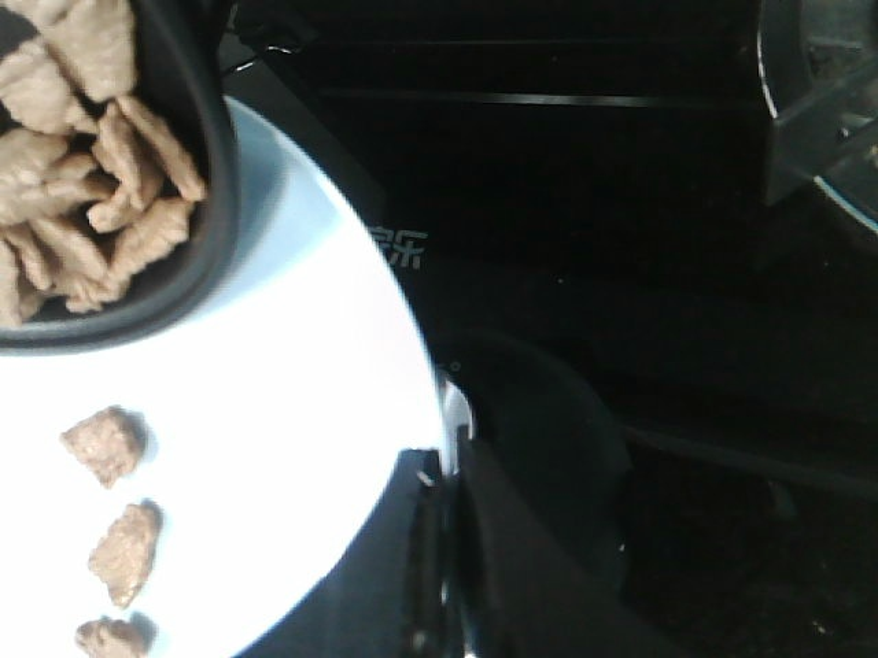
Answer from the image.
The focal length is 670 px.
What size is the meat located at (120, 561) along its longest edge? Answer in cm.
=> 1.8
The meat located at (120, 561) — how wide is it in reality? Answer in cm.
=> 1.3
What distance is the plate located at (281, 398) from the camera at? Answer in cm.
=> 13.8
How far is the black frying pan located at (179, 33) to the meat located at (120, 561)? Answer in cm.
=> 11.4
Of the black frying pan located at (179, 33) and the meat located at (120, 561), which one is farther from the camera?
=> meat
